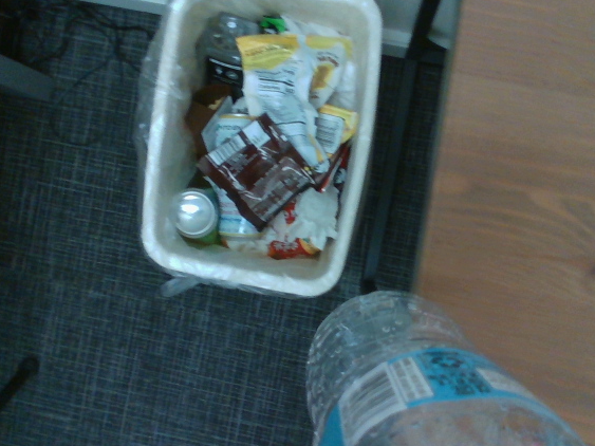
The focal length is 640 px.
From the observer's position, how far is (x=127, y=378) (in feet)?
3.462

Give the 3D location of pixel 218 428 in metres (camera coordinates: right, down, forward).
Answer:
(-0.128, 0.333, 1.043)

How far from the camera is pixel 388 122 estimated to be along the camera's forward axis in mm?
1010

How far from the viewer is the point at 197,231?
70.7 centimetres

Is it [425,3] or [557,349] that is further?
[425,3]

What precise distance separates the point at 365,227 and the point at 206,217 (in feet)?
1.243

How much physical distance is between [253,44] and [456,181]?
1.299ft

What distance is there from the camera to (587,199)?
29.6 centimetres

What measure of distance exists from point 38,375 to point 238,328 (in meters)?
0.345

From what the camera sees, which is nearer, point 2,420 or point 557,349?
point 557,349

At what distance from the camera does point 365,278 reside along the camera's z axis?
100.4 cm

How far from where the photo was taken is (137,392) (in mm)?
1054

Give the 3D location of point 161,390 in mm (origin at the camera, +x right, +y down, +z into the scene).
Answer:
(-222, 274, 1051)

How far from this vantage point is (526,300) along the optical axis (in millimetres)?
299

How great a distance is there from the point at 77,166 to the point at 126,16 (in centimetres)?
25.5

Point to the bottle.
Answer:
[433, 398]

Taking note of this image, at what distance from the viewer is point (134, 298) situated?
105.3 cm
